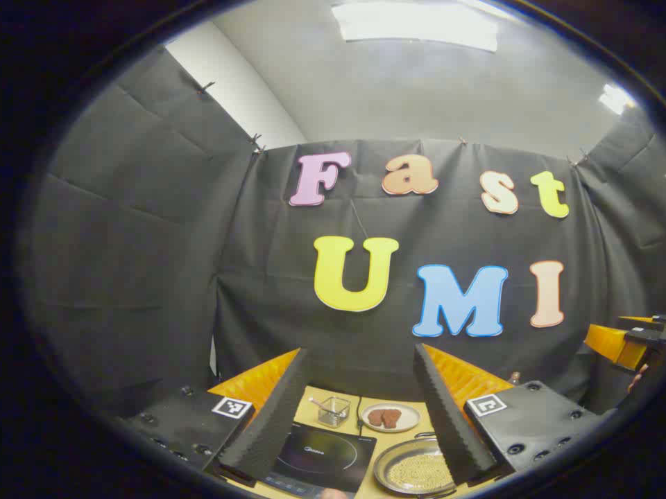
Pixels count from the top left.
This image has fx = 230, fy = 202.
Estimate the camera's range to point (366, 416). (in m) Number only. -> 0.573
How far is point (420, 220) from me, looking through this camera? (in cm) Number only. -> 88.2
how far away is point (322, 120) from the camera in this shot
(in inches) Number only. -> 96.7
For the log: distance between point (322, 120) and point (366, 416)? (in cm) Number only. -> 323.2
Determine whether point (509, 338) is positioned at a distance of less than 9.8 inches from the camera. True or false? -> false
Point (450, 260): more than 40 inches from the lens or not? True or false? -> false
